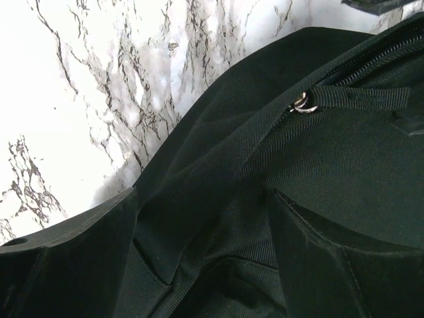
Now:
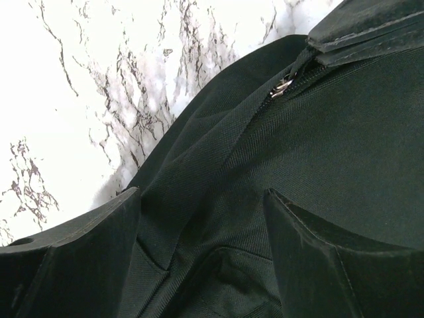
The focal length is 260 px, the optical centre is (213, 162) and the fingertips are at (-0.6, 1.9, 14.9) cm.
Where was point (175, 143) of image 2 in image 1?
[181, 148]
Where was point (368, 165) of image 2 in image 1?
[382, 175]
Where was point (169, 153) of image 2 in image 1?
[175, 158]
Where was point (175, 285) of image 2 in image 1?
[179, 299]
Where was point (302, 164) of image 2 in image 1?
[314, 174]
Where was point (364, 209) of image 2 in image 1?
[377, 218]
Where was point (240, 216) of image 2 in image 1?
[248, 227]
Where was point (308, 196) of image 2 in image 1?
[319, 205]
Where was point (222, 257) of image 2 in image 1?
[228, 267]
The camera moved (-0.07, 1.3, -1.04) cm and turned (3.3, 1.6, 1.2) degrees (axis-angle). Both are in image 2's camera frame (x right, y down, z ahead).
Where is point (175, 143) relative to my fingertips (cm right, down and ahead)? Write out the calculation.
Match in image 1: (181, 148)
Lens distortion: small
Corrected for the turn = (181, 148) rotated by (-3.3, -1.6, -1.2) degrees = (174, 164)
Disparity in y = 164 - 143 = 21 px
Pixels from centre = 164 - 162 = 2 px
Depth = (focal length * move down - pixels from centre * move ahead) / disparity = (260 * 1.3 - 2 * (-1.04)) / 21 = (338 - (-2.08)) / 21 = 340.08 / 21 = 16.2 cm
Right of the camera = (x - centre x) * depth / focal length = (175 - 213) * 16.2 / 260 = -2.4 cm
Down from the camera = (y - centre y) * depth / focal length = (143 - 162) * 16.2 / 260 = -1.2 cm
Offset = (right, down, depth) - fingertips = (-2.4, -1.2, 16.2) - (-0.6, 1.9, 14.9) = (-1.8, -3.1, 1.3) cm
Would the fingertips close on that exact spot? no
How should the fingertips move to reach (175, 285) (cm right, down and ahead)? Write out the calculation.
Match in image 1: (179, 299)
Lens distortion: small
Corrected for the turn = (179, 299) rotated by (-3.3, -1.6, -1.2) degrees = (173, 320)
Disparity in y = 320 - 285 = 35 px
Pixels from centre = 320 - 162 = 158 px
Depth = (focal length * move down - pixels from centre * move ahead) / disparity = (260 * 1.3 - 158 * (-1.04)) / 35 = (338 - (-164.32)) / 35 = 502.32 / 35 = 14.4 cm
Right of the camera = (x - centre x) * depth / focal length = (175 - 213) * 14.4 / 260 = -2.1 cm
Down from the camera = (y - centre y) * depth / focal length = (285 - 162) * 14.4 / 260 = 6.8 cm
Offset = (right, down, depth) - fingertips = (-2.1, 6.8, 14.4) - (-0.6, 1.9, 14.9) = (-1.5, 4.9, -0.5) cm
Would the fingertips close on that exact spot? no
